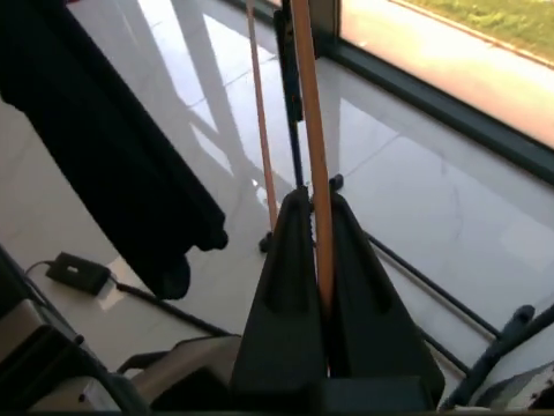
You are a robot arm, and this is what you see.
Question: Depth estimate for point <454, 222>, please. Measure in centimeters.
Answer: 98.3cm.

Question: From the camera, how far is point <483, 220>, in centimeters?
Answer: 96.5cm.

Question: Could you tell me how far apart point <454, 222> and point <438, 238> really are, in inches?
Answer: 2.5in.

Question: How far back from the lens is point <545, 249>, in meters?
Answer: 0.891m.

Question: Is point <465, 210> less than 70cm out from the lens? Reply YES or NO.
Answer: NO.

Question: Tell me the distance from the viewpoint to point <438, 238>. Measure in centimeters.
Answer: 97.8cm.

